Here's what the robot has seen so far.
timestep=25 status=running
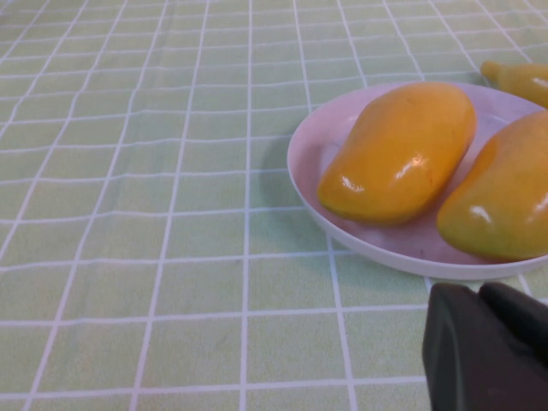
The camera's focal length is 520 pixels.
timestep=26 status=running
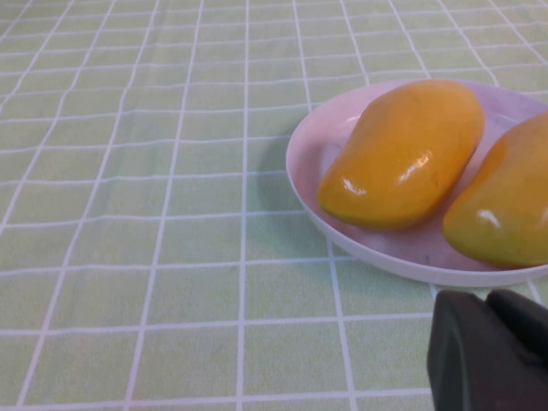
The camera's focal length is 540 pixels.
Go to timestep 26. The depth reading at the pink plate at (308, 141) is 36.1 cm.
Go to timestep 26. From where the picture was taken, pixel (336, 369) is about 24.4 cm away.
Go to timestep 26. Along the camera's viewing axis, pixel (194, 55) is 49.2 cm out.
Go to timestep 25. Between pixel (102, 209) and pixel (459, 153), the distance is 22.1 cm.
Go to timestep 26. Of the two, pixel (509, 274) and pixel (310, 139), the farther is pixel (310, 139).
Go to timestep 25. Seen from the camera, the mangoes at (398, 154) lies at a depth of 27.7 cm.
